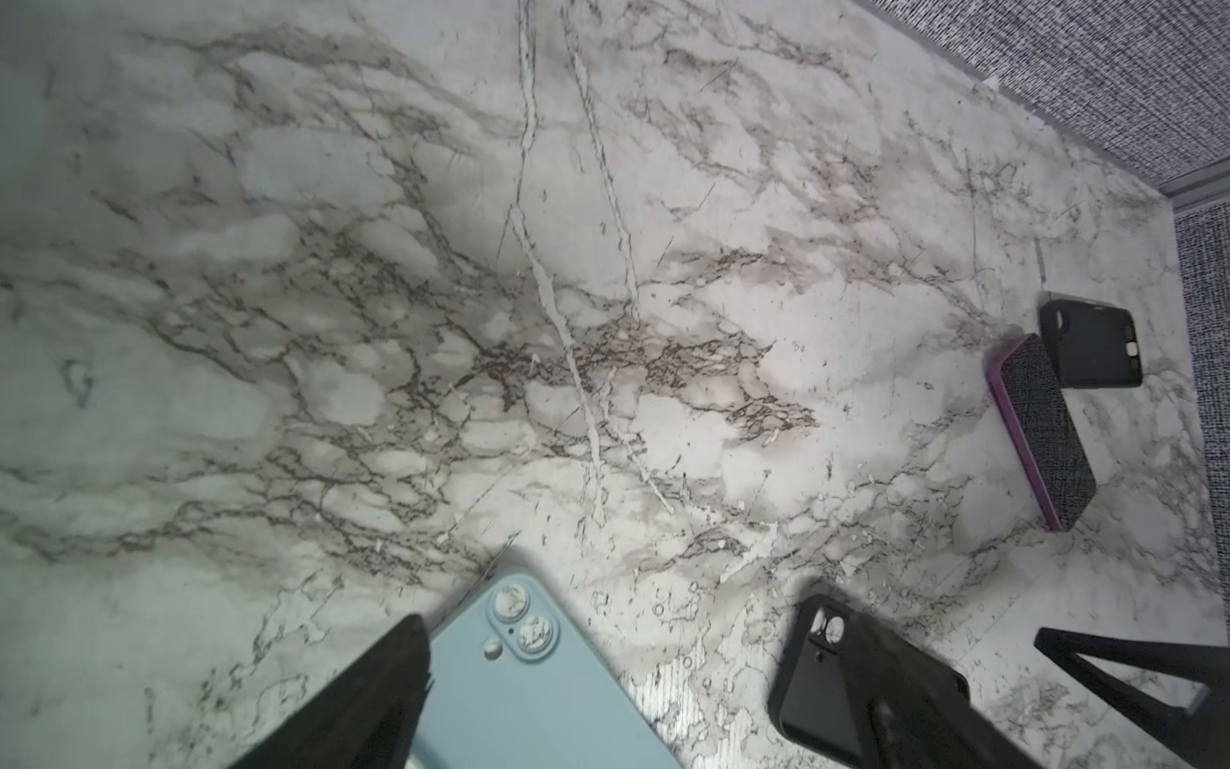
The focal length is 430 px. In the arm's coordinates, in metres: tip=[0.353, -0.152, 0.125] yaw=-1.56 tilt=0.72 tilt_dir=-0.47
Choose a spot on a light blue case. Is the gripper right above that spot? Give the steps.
Light blue case: pixel (540, 709)
Going straight down, the gripper lands at: (530, 550)
Offset right in the picture ≈ 0.007 m
Offset up in the picture ≈ -0.065 m
Picture right, in the arm's axes = (cos(yaw), sin(yaw)) = (cos(-1.56), sin(-1.56)) = (0.011, -1.000)
Picture up, in the arm's axes = (-sin(yaw), cos(yaw)) = (1.000, 0.011)
Move = offset right × picture right + offset up × picture up = 0.007 × (0.011, -1.000) + (-0.065) × (1.000, 0.011) = (-0.065, -0.008) m
Goal = tip + move = (0.353, -0.152) + (-0.065, -0.008) = (0.288, -0.160) m
Length of the move = √((-0.065)² + (-0.008)²) = 0.065 m
Lined up (within 0.02 m)? 0.065 ≥ 0.02, so no
